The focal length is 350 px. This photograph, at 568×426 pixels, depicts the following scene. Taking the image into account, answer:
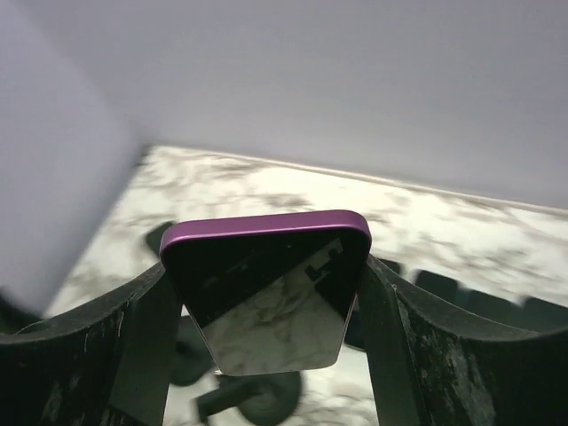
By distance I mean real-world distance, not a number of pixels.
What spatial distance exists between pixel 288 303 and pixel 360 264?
0.112 ft

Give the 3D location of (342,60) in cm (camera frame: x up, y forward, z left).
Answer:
(20.8, 46.7, -7.5)

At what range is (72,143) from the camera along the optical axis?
721mm

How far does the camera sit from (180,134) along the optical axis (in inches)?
31.61

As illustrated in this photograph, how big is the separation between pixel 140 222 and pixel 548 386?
2.571 feet

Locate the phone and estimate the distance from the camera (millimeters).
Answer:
[266,284], 128 millimeters

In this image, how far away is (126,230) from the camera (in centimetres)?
74.6

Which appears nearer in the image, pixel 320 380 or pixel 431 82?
pixel 431 82

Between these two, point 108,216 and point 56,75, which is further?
point 108,216

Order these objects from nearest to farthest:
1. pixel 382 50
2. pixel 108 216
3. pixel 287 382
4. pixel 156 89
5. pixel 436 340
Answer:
pixel 436 340 → pixel 382 50 → pixel 287 382 → pixel 156 89 → pixel 108 216

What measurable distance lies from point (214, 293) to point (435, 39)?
402 millimetres

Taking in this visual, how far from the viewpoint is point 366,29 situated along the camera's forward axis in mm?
416

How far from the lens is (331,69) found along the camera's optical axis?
0.49 m

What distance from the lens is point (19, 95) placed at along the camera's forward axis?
0.62 m

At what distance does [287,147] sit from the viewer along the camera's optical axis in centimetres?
69.4

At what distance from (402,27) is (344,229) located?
37.9 cm

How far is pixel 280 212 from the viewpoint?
2.206ft

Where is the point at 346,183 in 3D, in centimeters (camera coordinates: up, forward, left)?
(6.0, 66.7, -11.5)
